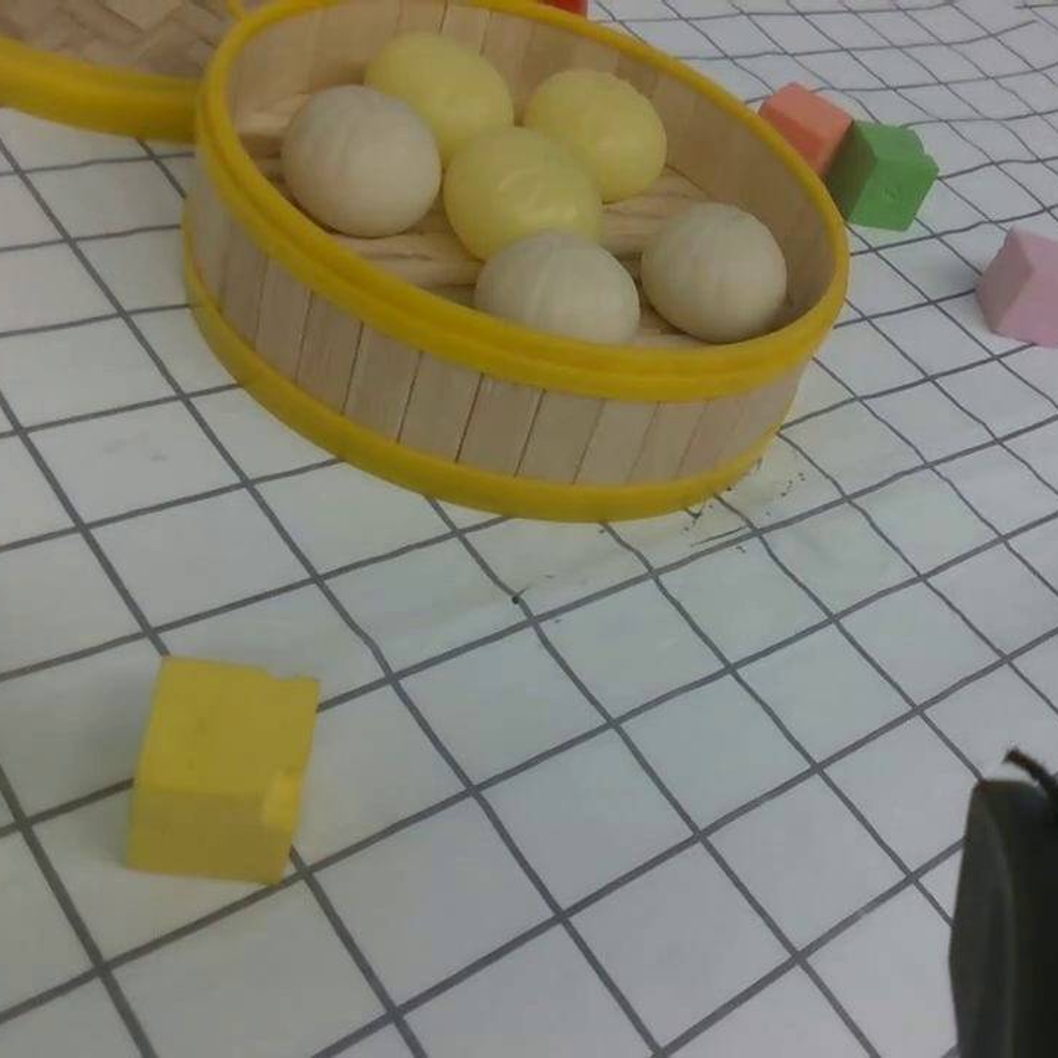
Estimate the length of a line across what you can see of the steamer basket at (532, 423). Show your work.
Physical size ≈ 19.2 cm
Opposite edges: (199, 155), (807, 357)
Size in the image = √((807 - 199)² + (357 - 155)²) = 641 px
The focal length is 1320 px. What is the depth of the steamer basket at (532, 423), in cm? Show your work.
Depth = focal length × physical size / size in the image = 1320 × 19.2 / 641 = 39.5 cm
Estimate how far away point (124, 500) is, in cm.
36.3
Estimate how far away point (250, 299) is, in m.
0.392
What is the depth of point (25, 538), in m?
0.344
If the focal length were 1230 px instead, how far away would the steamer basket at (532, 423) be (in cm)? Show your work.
Depth = focal length × physical size / size in the image = 1230 × 19.2 / 641 = 36.8 cm
